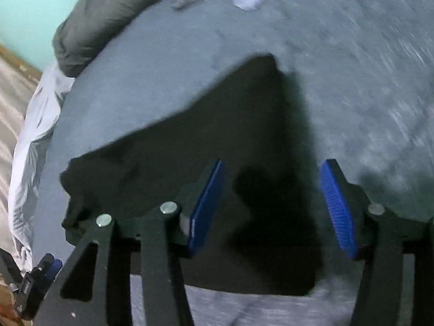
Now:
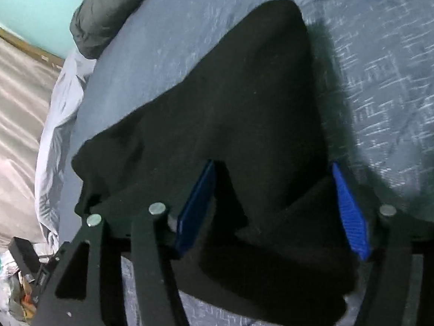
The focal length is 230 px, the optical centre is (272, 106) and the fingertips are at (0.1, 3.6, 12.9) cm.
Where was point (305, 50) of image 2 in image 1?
[278, 92]
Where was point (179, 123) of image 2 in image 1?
[174, 149]
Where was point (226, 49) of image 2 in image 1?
[215, 90]
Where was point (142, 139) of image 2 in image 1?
[138, 161]
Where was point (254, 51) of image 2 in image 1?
[238, 92]
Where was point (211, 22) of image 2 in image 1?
[197, 60]
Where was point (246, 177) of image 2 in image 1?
[237, 189]
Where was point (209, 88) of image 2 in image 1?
[203, 122]
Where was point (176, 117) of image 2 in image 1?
[171, 144]
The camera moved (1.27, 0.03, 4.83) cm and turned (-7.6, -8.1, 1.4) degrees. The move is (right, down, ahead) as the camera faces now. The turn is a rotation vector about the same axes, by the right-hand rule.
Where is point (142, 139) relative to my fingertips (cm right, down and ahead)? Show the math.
Same point in image 1: (138, 161)
Lens distortion: too large to triangulate
Estimated depth ≈ 22.3 cm
Right of the camera ≈ -14.4 cm
Down from the camera ≈ 3.6 cm
Offset = (right, down, depth) − fingertips = (-14.4, 3.6, 22.3) − (0.1, 3.6, 12.9) = (-14.5, 0.0, 9.4) cm
Between the fingers? no
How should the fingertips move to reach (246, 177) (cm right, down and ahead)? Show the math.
Same point in image 1: (237, 189)
Lens distortion: small
Corrected for the turn = (237, 189) rotated by (7.6, 8.1, -1.4) degrees = (272, 156)
Parallax in x = 272 − 246 = 26 px
Pixels from centre = 272 − 272 = 0 px
Depth = (focal length × move right − pixels from centre × move ahead) / parallax = (230 × 1.27 − 0 × 4.83) / 26 = (292.1 − 0) / 26 = 292.1 / 26 = 11.2 cm
Right of the camera = (x − centre x) × depth / focal length = (246 − 272) × 11.2 / 230 = -1.3 cm
Down from the camera = (y − centre y) × depth / focal length = (177 − 106) × 11.2 / 230 = 3.5 cm
Offset = (right, down, depth) − fingertips = (-1.3, 3.5, 11.2) − (0.1, 3.6, 12.9) = (-1.4, -0.1, -1.7) cm
Between the fingers? yes
